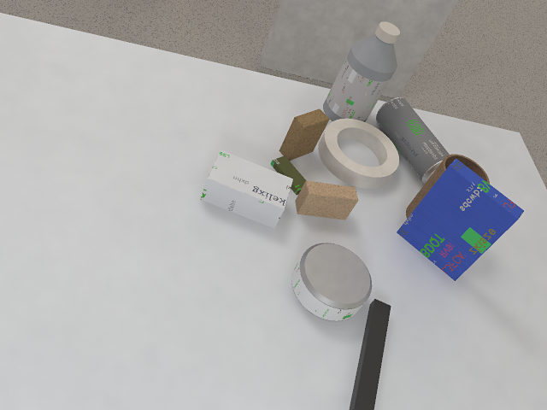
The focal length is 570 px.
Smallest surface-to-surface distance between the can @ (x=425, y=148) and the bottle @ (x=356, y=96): 0.4in
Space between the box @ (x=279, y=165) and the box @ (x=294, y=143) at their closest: 0.2in
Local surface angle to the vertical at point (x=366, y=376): 90 deg
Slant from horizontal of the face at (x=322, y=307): 89 deg
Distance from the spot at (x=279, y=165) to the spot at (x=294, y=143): 1.3in
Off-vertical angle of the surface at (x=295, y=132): 0 deg
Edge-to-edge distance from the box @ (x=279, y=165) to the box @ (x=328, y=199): 0.4in
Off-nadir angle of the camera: 44 deg
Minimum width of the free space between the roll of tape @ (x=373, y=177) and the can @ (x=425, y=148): 0.5in
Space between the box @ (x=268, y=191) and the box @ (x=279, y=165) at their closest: 0.8in
